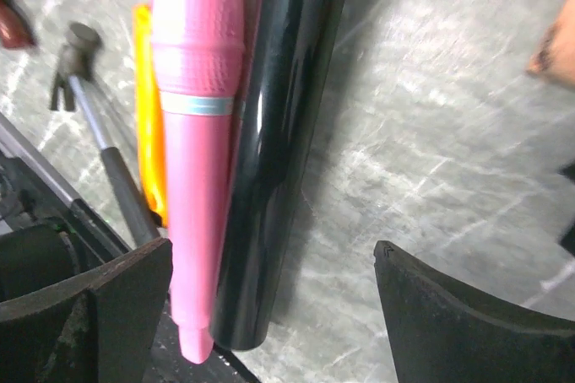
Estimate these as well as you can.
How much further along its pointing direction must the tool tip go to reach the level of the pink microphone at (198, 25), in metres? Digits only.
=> 0.079
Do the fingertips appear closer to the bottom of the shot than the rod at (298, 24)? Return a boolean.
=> True
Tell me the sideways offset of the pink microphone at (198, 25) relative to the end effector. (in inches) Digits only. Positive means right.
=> -1.3
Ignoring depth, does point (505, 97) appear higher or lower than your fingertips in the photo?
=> Higher
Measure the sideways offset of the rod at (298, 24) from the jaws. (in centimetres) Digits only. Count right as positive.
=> +1.0
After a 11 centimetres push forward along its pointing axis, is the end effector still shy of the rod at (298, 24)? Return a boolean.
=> False
